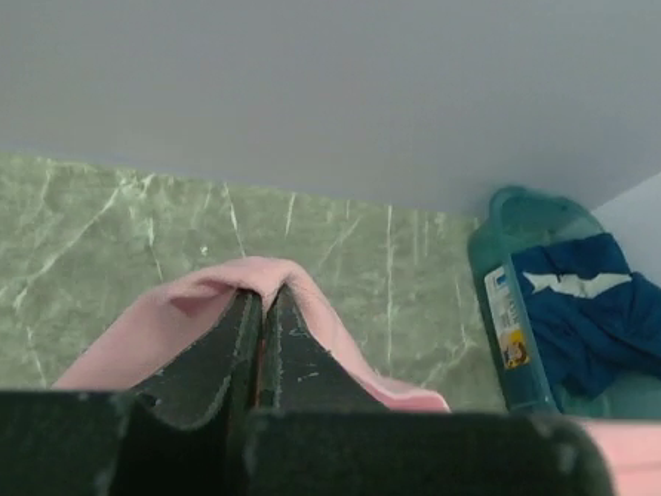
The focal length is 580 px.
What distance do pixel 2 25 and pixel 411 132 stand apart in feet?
1.360

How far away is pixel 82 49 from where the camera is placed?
1.499 feet

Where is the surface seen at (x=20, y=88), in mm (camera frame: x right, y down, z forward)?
(-271, -139, 481)

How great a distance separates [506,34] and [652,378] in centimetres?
55.1

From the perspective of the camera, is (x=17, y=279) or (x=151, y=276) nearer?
(x=17, y=279)

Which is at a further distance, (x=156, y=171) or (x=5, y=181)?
(x=156, y=171)

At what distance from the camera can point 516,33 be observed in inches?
21.03

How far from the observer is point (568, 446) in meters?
0.034

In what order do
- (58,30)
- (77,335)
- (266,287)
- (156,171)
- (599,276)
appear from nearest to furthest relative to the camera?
(266,287) → (58,30) → (77,335) → (156,171) → (599,276)

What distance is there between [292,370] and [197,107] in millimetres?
501

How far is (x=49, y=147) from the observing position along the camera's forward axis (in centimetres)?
56.1

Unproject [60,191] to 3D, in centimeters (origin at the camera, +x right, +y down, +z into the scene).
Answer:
(-27.0, -5.6, 55.9)

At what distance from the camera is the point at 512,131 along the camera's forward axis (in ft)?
2.252

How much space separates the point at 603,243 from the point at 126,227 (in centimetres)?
67.8

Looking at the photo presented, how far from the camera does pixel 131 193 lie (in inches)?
23.62

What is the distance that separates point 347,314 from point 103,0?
417 millimetres

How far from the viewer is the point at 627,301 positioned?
2.704 feet

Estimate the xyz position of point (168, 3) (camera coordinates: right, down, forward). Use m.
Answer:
(-0.125, -0.188, 0.432)

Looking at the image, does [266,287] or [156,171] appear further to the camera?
[156,171]

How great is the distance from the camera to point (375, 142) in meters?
0.659

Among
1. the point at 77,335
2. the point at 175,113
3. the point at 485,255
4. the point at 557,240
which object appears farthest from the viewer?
the point at 557,240

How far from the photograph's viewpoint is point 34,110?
51.0cm

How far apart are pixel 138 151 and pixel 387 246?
0.336 metres
